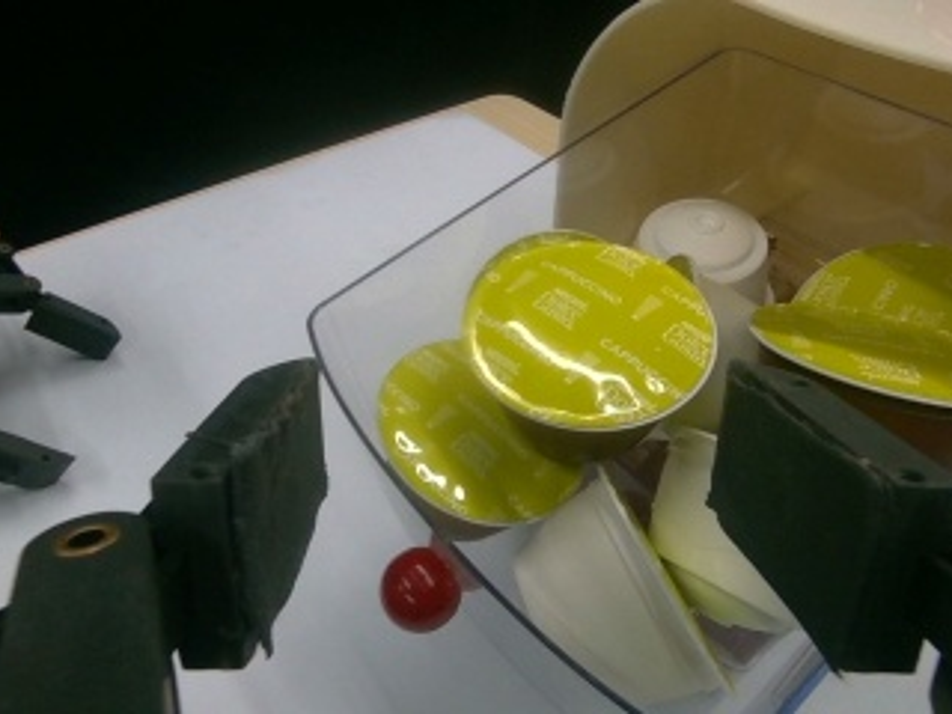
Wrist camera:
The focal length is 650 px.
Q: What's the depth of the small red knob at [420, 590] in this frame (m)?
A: around 0.131 m
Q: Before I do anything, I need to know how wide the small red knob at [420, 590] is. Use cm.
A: around 1.5 cm
